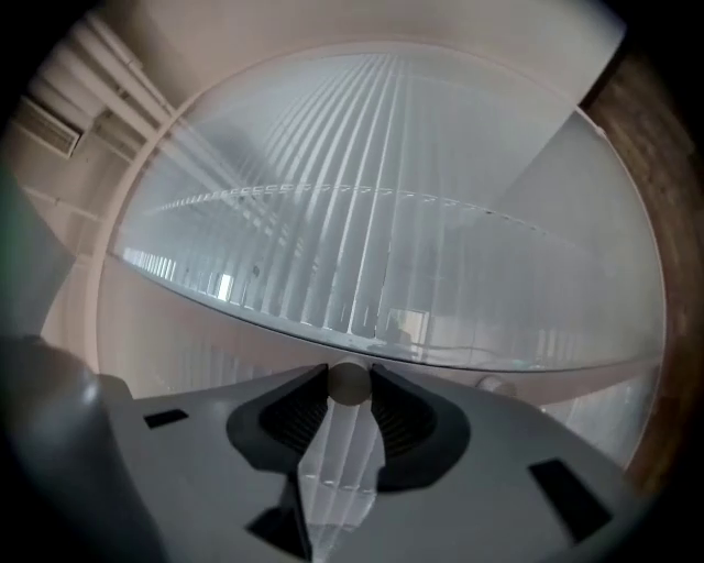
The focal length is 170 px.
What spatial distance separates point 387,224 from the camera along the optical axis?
0.141 metres

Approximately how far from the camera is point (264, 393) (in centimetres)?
5.6

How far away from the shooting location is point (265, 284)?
0.150m

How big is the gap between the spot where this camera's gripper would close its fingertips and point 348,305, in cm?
4.4

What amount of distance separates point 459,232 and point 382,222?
69 mm

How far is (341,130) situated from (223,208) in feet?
0.608

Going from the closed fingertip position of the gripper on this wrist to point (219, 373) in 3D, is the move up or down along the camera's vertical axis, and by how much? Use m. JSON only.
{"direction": "down", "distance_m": 0.051}

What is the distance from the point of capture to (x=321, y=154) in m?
0.167

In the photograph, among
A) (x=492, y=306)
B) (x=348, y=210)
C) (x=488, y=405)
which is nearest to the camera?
(x=488, y=405)

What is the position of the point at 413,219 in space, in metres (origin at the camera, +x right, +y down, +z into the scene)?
(0.053, -0.056, 0.138)

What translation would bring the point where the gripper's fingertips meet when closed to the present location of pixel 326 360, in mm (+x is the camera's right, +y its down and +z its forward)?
(-14, 8, 15)

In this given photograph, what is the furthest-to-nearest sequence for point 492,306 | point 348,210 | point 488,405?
point 348,210 > point 492,306 > point 488,405

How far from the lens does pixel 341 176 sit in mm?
157

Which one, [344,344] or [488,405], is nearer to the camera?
[488,405]

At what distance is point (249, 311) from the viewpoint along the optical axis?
0.482 feet

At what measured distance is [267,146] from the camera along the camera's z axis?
0.186 metres

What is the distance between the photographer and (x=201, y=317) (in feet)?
0.500

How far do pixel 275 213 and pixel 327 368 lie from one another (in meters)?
0.159

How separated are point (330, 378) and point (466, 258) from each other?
13.9 centimetres

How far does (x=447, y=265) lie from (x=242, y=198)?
0.791 feet

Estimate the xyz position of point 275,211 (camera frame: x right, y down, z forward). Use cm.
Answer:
(-8.4, -7.6, 16.2)

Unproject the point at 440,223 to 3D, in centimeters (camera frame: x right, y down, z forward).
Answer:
(7.7, -5.1, 13.2)

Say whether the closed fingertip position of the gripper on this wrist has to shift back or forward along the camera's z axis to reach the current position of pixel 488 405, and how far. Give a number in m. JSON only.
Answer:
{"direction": "back", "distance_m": 0.065}

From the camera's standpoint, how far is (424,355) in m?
0.116

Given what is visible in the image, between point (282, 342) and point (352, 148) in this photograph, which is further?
point (352, 148)

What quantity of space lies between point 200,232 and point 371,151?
9.70 inches
